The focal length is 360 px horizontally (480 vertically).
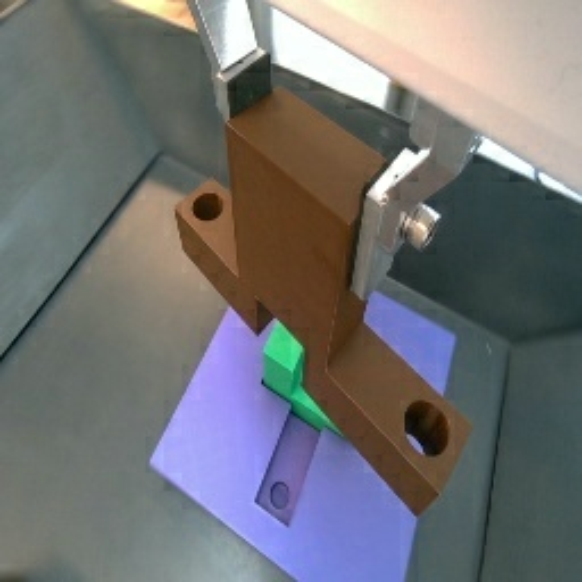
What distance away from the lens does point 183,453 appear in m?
0.322

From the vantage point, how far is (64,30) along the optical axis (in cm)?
47.4

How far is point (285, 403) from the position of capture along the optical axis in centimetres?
34.4

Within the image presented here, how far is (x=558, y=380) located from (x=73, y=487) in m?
0.511

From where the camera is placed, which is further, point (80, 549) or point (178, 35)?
point (178, 35)

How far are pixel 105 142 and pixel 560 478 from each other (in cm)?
61.0

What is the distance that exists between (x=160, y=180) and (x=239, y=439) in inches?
13.18

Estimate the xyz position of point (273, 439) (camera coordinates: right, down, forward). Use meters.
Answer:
(-0.010, 0.104, 0.330)

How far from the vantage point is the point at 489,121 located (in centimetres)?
6.5

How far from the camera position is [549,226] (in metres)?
0.351

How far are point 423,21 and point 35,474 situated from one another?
0.448 meters

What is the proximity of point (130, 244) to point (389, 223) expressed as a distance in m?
0.444

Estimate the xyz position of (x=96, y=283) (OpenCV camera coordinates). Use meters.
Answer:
(-0.243, -0.007, 0.455)

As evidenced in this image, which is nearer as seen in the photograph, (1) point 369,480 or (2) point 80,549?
(1) point 369,480

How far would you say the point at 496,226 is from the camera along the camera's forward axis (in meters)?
0.377

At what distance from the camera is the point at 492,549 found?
1.098 feet

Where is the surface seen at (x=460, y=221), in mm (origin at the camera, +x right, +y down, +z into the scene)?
(197, -58, 396)

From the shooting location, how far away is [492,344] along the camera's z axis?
17.13 inches

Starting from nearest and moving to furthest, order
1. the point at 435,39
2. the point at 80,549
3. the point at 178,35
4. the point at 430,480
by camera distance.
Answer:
the point at 435,39 < the point at 430,480 < the point at 80,549 < the point at 178,35

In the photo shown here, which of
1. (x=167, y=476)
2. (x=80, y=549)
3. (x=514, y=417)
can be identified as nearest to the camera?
(x=167, y=476)

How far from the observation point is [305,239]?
129mm

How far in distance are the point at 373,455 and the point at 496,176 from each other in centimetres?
29.4

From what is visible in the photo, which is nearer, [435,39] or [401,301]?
[435,39]
